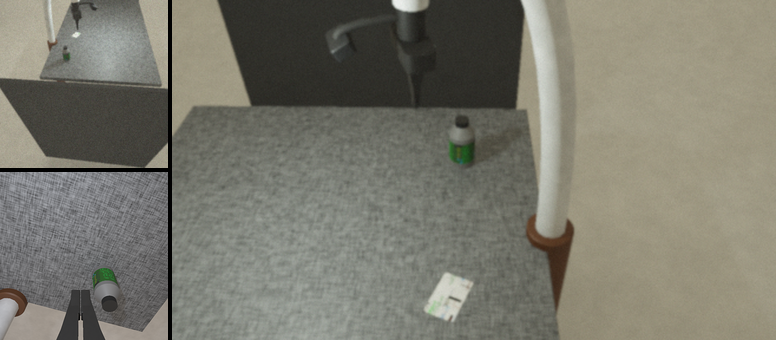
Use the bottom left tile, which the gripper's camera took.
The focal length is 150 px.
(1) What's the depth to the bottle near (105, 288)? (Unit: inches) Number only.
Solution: 12.2
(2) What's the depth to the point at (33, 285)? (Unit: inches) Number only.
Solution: 16.1
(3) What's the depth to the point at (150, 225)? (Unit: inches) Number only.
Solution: 13.5
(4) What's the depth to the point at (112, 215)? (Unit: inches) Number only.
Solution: 13.1
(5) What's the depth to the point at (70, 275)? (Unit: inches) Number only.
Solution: 15.6
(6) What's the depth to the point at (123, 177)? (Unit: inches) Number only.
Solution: 11.8
